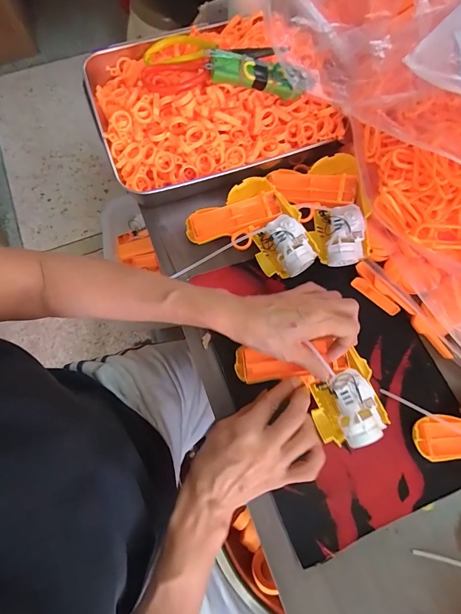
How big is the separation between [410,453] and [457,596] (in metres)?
0.13

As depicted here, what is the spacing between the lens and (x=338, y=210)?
390 millimetres

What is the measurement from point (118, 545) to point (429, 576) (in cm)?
29.9

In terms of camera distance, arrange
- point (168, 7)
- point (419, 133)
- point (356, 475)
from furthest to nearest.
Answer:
point (168, 7) > point (356, 475) > point (419, 133)

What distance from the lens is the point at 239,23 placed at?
44.9cm

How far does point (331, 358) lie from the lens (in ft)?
1.10

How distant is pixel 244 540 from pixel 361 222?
1.588 ft

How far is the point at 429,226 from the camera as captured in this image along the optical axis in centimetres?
33.1

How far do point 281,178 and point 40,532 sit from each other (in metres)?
0.42

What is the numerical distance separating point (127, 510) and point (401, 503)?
272 millimetres

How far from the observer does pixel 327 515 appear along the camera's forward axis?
33.5cm

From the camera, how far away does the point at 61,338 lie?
1093 millimetres

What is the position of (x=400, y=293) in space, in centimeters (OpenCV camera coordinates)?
(20.4, -1.6, 39.6)

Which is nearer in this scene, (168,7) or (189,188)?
(189,188)

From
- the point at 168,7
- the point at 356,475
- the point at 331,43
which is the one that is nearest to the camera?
the point at 356,475

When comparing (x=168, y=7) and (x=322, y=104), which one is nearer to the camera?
(x=322, y=104)

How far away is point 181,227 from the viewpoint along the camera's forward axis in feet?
1.41

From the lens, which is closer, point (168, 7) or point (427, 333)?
point (427, 333)

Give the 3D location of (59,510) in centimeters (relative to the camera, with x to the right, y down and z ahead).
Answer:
(-10.6, 12.7, 20.5)

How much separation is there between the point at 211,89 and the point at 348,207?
213mm

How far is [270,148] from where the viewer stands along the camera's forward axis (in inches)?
15.70

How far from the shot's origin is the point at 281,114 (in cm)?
41.2

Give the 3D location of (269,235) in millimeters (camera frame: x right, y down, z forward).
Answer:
(46, -85, 388)
